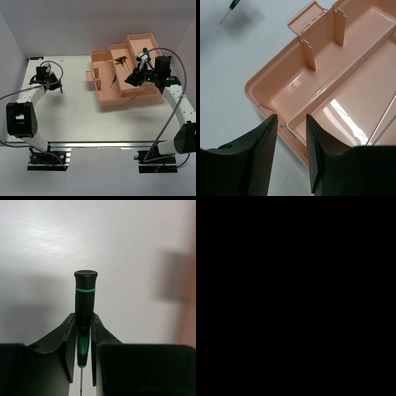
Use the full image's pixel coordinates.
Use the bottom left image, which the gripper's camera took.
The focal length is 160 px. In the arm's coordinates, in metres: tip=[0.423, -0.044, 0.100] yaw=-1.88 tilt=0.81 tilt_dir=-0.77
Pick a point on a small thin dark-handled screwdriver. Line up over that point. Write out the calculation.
Small thin dark-handled screwdriver: at (85, 294)
Spot straight below the gripper: (61, 301)
Offset right in the image ≈ -0.007 m (measured in the arm's xy plane; from this camera angle, the point appears right of the landing spot)
Offset up in the image ≈ 0.025 m
Image right, in the arm's axes = (cos(yaw), sin(yaw)) = (cos(-1.88), sin(-1.88)) = (-0.304, -0.953)
Image up, in the arm's axes = (-sin(yaw), cos(yaw)) = (0.953, -0.304)
Move = offset right × image right + offset up × image up = -0.007 × (-0.304, -0.953) + 0.025 × (0.953, -0.304) = (0.026, -0.001) m
Goal = tip + move = (0.423, -0.044) + (0.026, -0.001) = (0.449, -0.045) m
Length of the move = √(0.026² + (-0.001)²) = 0.026 m
Lined up before the move (within 0.02 m)? 0.026 ≥ 0.02, so no
